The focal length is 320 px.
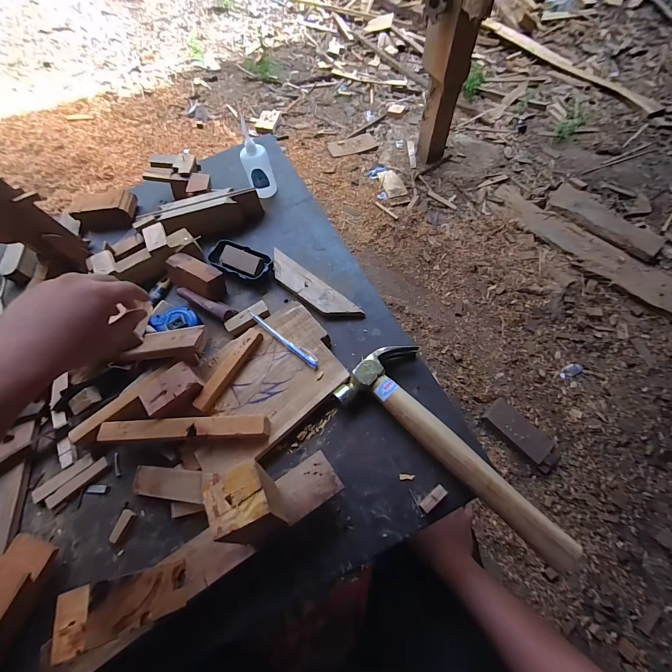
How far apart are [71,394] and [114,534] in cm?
19.9

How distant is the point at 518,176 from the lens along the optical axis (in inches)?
66.44

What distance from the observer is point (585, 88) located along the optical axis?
6.583 feet

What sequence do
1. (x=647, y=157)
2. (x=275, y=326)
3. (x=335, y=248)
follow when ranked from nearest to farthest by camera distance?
(x=275, y=326), (x=335, y=248), (x=647, y=157)

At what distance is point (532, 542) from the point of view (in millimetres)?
316

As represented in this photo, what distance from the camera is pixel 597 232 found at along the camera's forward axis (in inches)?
57.86

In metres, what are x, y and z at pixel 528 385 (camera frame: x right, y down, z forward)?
(0.716, 0.187, 1.169)

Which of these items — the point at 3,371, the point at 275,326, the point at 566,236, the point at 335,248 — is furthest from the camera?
the point at 566,236

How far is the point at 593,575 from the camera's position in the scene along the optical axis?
2.960ft

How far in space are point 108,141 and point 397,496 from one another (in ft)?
8.029

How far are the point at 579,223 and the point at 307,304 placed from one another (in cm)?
163.2

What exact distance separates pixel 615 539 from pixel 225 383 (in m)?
1.238

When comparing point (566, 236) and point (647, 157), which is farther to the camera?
point (647, 157)

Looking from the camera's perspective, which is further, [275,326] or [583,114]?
[583,114]

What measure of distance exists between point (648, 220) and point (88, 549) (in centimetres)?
236.4

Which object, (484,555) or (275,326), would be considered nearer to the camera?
(275,326)

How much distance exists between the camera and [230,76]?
7.239 feet

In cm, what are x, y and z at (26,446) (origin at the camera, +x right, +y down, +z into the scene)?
(-42.0, 15.1, 43.0)

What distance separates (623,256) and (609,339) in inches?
17.18

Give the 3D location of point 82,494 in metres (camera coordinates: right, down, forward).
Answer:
(-0.323, 0.203, 0.404)

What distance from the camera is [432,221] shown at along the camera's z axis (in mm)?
1538

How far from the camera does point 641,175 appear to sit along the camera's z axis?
1696 millimetres

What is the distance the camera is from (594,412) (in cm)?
111.8
